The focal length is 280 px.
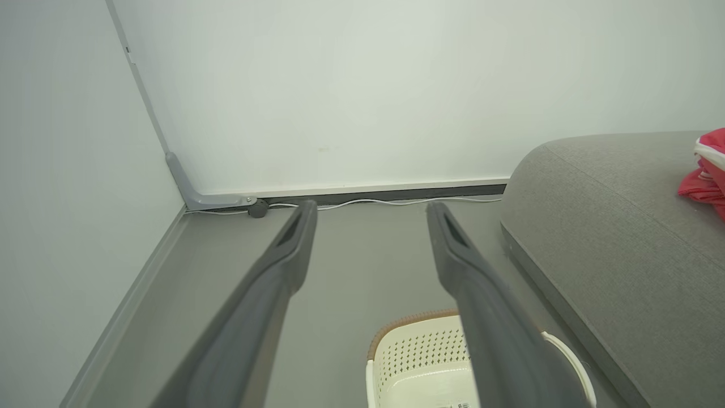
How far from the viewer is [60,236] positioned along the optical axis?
1.375 ft

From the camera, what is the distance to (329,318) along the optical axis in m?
0.59

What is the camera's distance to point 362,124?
772mm

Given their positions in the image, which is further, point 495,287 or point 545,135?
point 545,135

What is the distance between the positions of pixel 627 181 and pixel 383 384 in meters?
0.53

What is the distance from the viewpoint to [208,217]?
848mm

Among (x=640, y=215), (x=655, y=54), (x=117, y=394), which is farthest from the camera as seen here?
(x=655, y=54)

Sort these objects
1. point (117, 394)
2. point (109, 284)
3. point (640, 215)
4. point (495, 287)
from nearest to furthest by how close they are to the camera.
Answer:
point (495, 287) → point (640, 215) → point (117, 394) → point (109, 284)

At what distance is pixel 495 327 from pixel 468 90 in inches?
31.05

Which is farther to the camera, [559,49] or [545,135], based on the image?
[545,135]

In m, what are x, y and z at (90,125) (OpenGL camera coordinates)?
(-0.503, 0.129, -0.483)

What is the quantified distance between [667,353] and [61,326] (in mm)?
893

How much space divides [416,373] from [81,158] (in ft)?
2.32

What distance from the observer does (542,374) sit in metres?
0.06

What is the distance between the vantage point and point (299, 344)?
54.4 cm

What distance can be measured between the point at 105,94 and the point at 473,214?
0.95 m

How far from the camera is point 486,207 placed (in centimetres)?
89.3

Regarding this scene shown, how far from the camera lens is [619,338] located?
1.336 ft

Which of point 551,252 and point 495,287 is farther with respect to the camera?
point 551,252

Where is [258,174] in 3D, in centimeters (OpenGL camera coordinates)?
(-31.5, 6.2, -82.8)

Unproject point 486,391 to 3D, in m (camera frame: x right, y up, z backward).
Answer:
(0.029, -0.047, -0.064)

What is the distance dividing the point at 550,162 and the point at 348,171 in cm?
52.1

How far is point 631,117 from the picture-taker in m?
0.85
